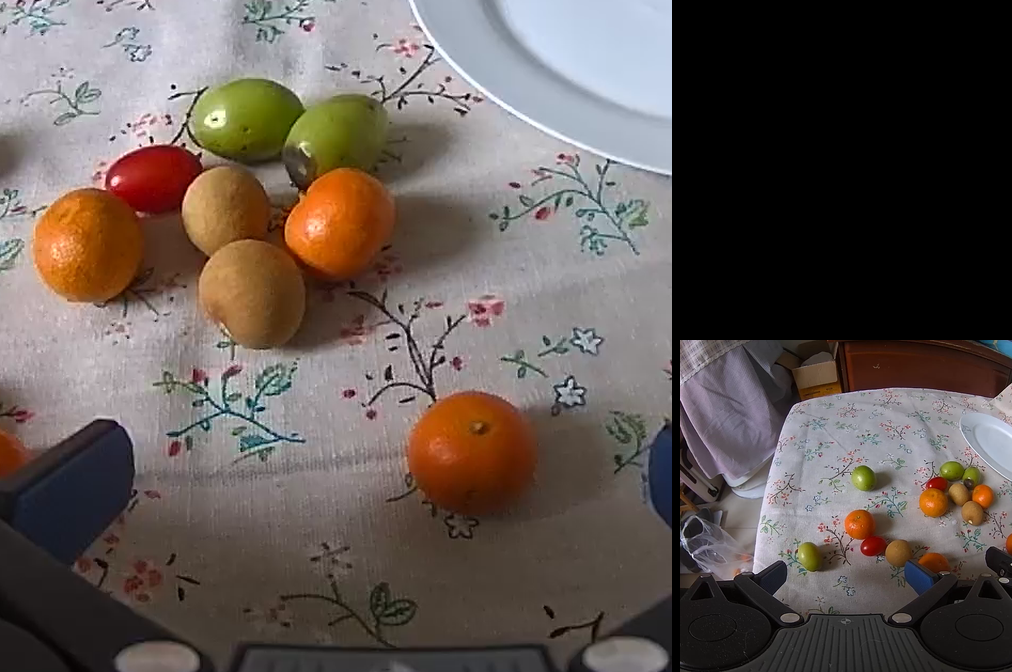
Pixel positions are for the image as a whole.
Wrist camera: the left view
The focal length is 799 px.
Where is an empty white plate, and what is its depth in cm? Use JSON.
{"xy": [645, 27], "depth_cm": 30.1}
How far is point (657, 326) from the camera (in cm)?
22.2
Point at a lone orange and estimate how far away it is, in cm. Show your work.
Location: (471, 451)
Edges: (406, 453), (536, 453)
Apparent size = 536 - 406 = 130 px
Real size ≈ 3.0 cm
Depth = focal length × real size / apparent size = 799 × 3.0 / 130 = 18.4 cm
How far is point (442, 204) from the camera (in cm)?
24.9
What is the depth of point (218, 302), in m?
0.206
